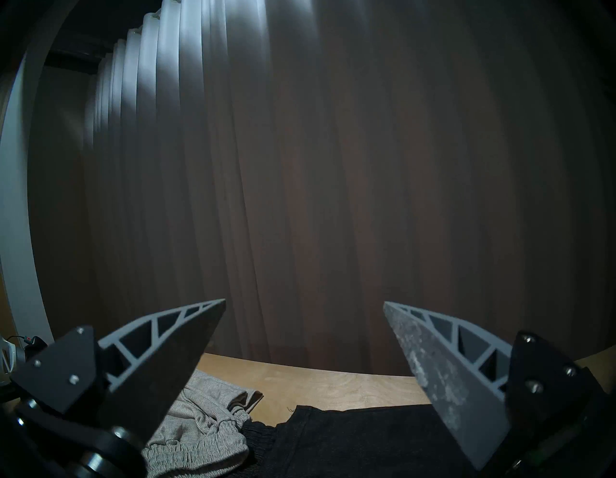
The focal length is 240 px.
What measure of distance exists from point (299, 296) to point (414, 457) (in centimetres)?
81.2

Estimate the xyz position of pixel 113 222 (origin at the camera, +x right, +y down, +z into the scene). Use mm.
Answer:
(-1387, -114, 1532)

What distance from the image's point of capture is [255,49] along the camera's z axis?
974 mm

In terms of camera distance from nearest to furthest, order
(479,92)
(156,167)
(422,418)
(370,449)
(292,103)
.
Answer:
(370,449)
(422,418)
(479,92)
(292,103)
(156,167)

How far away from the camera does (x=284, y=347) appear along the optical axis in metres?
1.053

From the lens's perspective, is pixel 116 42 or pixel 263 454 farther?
pixel 116 42

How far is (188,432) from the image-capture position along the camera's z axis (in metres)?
0.242

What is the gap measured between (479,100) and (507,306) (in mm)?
684

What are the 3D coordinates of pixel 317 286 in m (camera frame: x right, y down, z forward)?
(0.052, 0.201, 0.960)

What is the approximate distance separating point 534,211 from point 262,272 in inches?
41.18

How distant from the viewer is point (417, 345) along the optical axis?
0.269 feet

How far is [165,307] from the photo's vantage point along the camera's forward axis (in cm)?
135.7

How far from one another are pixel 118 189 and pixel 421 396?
195.4cm

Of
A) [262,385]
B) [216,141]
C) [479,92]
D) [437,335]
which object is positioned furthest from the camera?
[216,141]

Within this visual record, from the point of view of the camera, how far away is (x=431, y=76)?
2.296ft

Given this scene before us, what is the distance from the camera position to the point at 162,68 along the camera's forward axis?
1220mm

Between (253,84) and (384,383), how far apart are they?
1.180 m

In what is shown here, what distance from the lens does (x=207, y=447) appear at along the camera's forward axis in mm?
224

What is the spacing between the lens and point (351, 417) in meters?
0.266

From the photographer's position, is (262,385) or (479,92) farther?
(479,92)

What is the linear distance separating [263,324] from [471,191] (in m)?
0.996

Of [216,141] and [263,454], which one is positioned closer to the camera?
[263,454]

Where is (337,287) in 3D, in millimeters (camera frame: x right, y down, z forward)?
(131, 196, 925)
